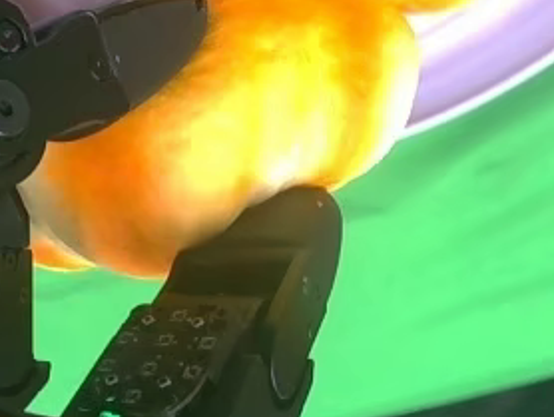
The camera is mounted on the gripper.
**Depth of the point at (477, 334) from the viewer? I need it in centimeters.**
37.8 cm

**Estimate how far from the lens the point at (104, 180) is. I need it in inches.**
6.0 in

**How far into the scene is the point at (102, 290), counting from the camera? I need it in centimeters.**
27.7 cm

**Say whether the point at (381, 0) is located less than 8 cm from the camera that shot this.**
no

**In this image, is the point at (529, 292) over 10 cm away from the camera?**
yes

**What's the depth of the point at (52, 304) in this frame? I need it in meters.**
0.280 m

